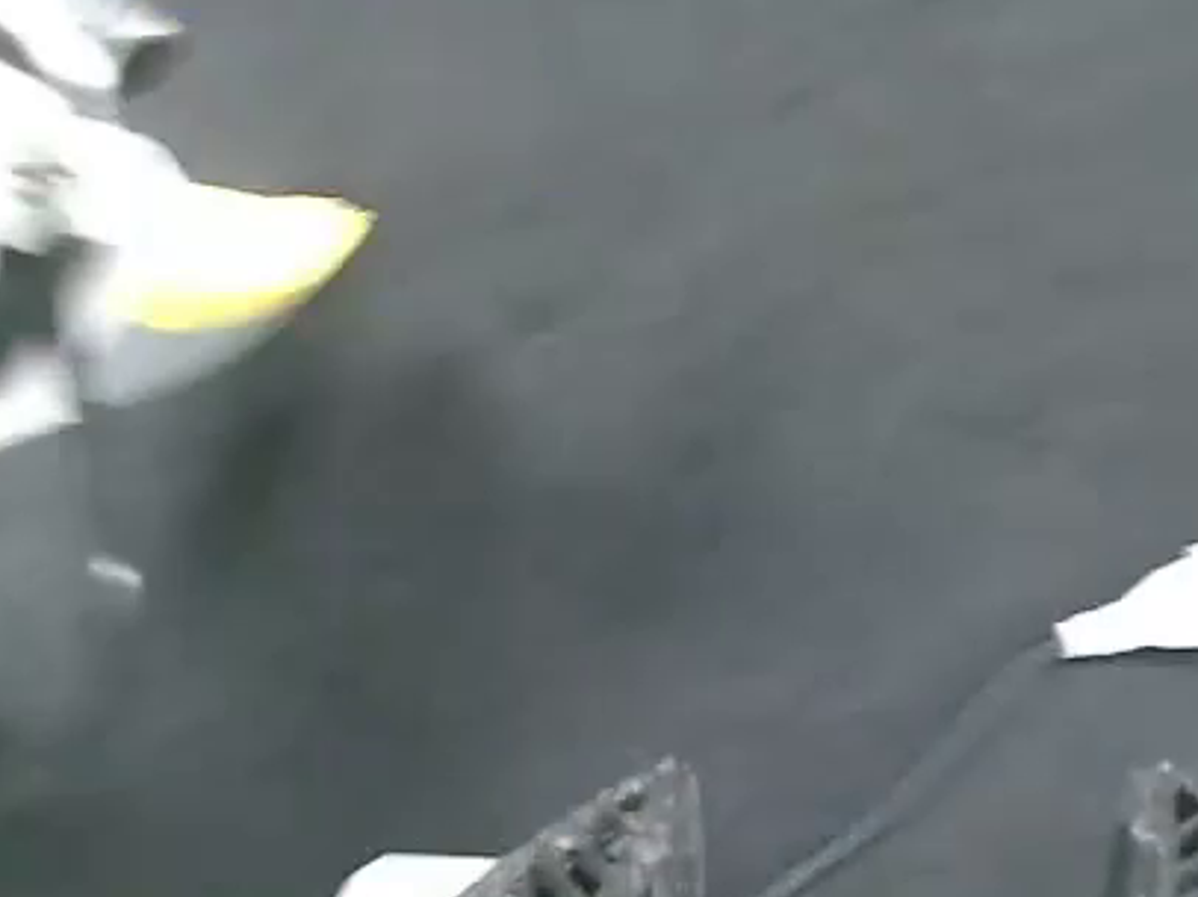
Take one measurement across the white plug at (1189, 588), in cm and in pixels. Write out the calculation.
Real span ≈ 2.4 cm
Edges: (1187, 545), (1193, 649)
Span in pixels = sqrt((1193 - 1187)^2 + (649 - 545)^2) = 104 px
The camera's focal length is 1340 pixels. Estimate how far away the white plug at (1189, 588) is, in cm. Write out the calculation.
Depth = focal length * real span / span in pixels = 1340 * 2.4 / 104 = 30.9 cm
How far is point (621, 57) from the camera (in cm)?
29.0
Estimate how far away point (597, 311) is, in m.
0.29
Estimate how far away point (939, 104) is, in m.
0.30
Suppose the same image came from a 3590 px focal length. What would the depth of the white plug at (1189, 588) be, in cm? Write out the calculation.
Depth = focal length * real span / span in pixels = 3590 * 2.4 / 104 = 82.8 cm
